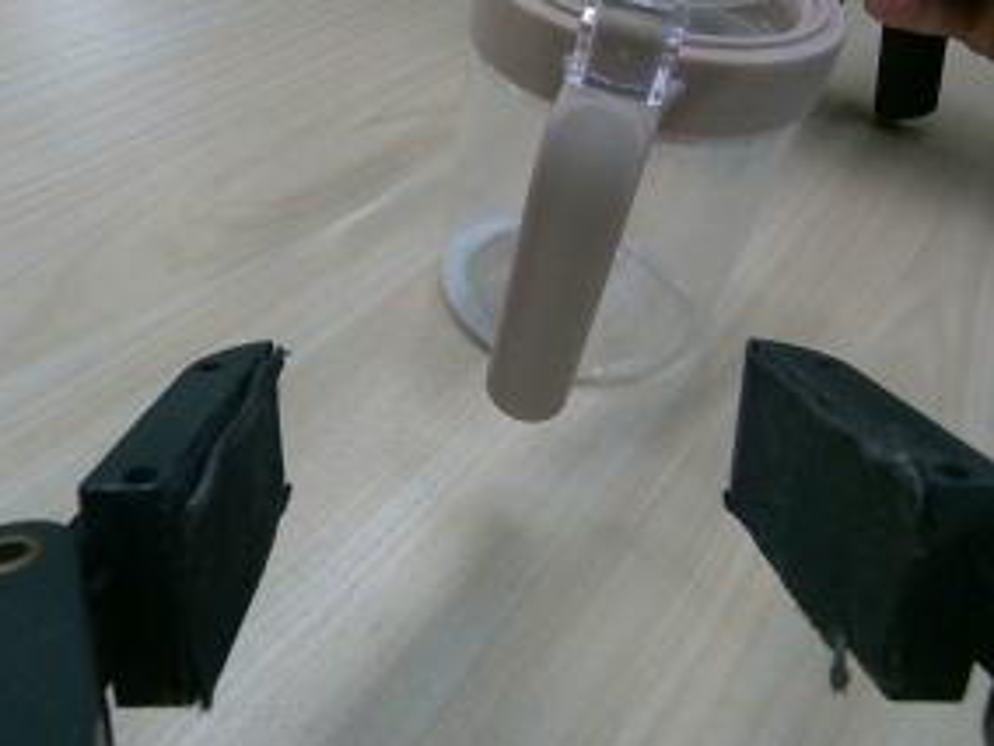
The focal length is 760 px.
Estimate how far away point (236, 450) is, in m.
0.080
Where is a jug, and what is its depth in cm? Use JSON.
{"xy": [659, 29], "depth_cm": 12.1}
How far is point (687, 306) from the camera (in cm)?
19.1
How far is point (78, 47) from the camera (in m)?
0.303
